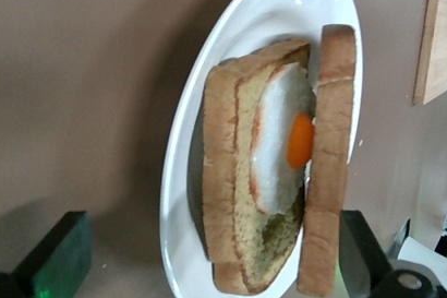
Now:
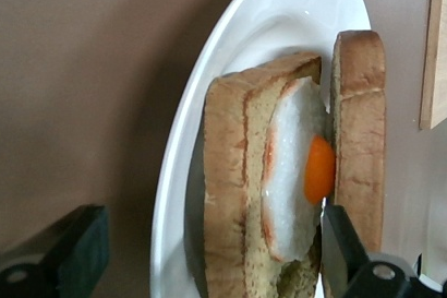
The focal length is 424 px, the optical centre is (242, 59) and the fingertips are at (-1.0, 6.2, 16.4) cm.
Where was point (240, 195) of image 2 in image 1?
[231, 160]
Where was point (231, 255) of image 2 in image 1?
[224, 206]
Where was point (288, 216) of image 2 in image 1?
[272, 178]
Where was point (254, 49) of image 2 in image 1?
[251, 37]
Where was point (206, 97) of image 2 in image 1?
[206, 82]
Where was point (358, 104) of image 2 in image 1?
[331, 89]
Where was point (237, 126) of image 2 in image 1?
[229, 105]
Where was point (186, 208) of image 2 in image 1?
[189, 168]
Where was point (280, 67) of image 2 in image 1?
[271, 54]
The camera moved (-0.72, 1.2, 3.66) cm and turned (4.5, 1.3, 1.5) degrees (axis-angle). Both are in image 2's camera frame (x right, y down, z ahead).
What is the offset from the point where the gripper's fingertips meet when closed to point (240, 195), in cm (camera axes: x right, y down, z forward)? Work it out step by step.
Same point in image 1: (231, 160)
Lens distortion: small
Corrected for the turn = (231, 160) rotated by (-4.5, -1.3, -1.5) degrees = (224, 196)
Parallax in x = 224 - 240 = -16 px
Pixels from centre = 224 - 242 = -18 px
Depth = (focal length × move right - pixels from centre × move ahead) / parallax = (424 × (-0.72) - (-18) × 3.66) / (-16) = (-305.28 - (-65.88)) / (-16) = -239.4 / (-16) = 15.0 cm
Right of the camera = (x - centre x) × depth / focal length = (240 - 242) × 15.0 / 424 = -0.1 cm
Down from the camera = (y - centre y) × depth / focal length = (195 - 59) × 15.0 / 424 = 4.8 cm
From the fingertips = (right, down, depth) - fingertips = (-0.1, 4.8, 15.0) - (-1.0, 6.2, 16.4) = (0.9, -1.4, -1.4) cm
Between the fingers? maybe
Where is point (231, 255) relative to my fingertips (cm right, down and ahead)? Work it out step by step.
Same point in image 1: (224, 206)
Lens distortion: small
Corrected for the turn = (224, 206) rotated by (-4.5, -1.3, -1.5) degrees = (218, 245)
Parallax in x = 218 - 231 = -13 px
Pixels from centre = 218 - 242 = -24 px
Depth = (focal length × move right - pixels from centre × move ahead) / parallax = (424 × (-0.72) - (-24) × 3.66) / (-13) = (-305.28 - (-87.84)) / (-13) = -217.44 / (-13) = 16.7 cm
Right of the camera = (x - centre x) × depth / focal length = (231 - 242) × 16.7 / 424 = -0.4 cm
Down from the camera = (y - centre y) × depth / focal length = (255 - 59) × 16.7 / 424 = 7.7 cm
From the fingertips = (right, down, depth) - fingertips = (-0.4, 7.7, 16.7) - (-1.0, 6.2, 16.4) = (0.6, 1.5, 0.3) cm
Between the fingers? maybe
